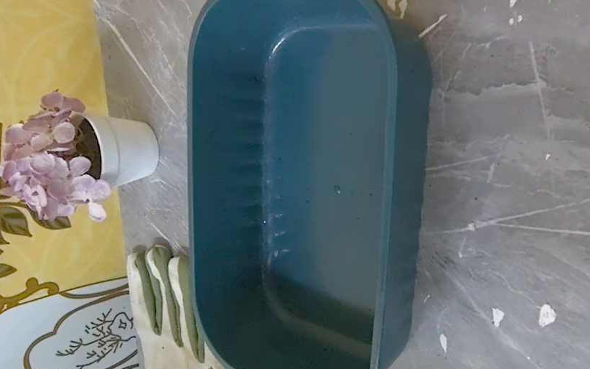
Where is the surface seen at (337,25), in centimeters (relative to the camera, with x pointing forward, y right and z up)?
(32.4, 3.1, 9.9)

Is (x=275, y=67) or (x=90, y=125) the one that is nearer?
(x=275, y=67)

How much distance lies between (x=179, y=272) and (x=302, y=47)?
0.241m

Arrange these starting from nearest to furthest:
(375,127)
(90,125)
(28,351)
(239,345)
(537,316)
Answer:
(537,316), (375,127), (239,345), (90,125), (28,351)

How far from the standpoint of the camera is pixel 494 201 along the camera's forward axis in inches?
10.69

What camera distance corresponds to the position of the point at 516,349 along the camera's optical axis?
273 mm

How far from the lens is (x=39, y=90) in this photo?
552 millimetres

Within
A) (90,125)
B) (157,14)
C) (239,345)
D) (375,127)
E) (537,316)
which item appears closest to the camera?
(537,316)

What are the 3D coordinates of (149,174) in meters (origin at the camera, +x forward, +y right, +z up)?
(0.501, -0.136, 0.009)

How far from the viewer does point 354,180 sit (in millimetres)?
332

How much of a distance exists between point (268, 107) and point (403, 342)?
0.184 metres

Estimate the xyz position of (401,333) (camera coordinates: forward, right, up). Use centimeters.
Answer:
(29.8, 6.9, -8.8)

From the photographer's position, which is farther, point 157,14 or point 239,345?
point 157,14

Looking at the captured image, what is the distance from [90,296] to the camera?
59.7cm

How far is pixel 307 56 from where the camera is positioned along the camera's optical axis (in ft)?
1.127

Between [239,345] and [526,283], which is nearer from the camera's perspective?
[526,283]

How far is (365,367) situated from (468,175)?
0.460ft

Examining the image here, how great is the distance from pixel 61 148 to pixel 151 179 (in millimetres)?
99

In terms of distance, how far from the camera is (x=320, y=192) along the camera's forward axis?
1.151 feet

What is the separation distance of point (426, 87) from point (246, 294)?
0.201 metres

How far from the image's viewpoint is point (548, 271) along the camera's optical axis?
10.05 inches

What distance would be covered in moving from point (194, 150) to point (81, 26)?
0.320 metres

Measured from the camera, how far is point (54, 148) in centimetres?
41.9
